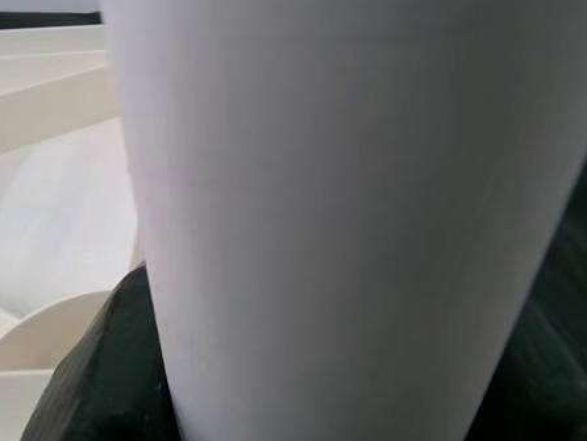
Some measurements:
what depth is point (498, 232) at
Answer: About 0.053 m.
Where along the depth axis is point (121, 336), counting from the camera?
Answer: About 0.061 m.
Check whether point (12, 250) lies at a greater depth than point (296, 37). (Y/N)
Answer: Y.
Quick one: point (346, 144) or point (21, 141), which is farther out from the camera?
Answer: Point (21, 141).
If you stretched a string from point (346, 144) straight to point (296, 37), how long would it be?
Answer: About 0.010 m.
